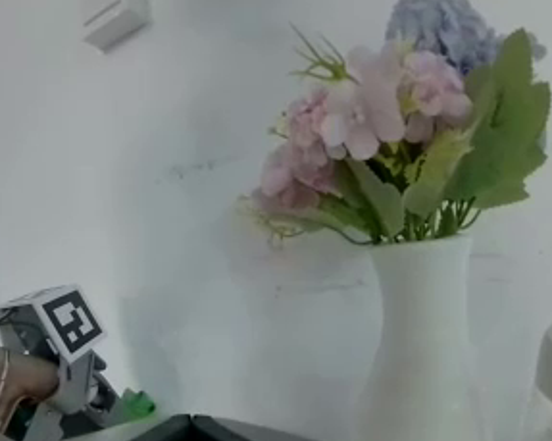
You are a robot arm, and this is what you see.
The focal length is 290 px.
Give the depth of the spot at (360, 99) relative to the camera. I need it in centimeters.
8.8
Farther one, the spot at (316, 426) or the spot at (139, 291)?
spot at (139, 291)
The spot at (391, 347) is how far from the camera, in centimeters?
16.3
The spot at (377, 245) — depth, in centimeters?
17.1
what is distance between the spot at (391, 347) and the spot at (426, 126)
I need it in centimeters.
12.1
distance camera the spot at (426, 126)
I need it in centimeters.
11.2
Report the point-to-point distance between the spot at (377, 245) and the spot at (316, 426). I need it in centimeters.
23.1
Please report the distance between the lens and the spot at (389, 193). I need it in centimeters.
14.4
